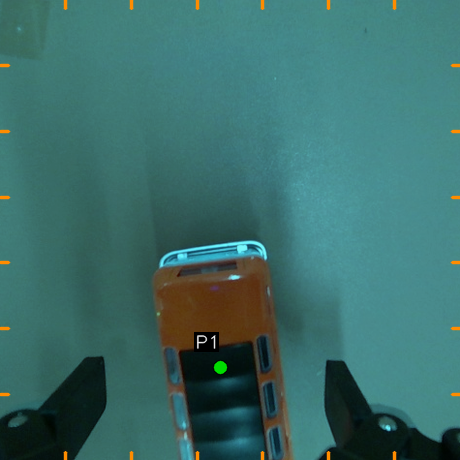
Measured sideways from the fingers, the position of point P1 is 0.2 centimetres to the right.
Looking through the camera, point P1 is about 13.5 centimetres away.
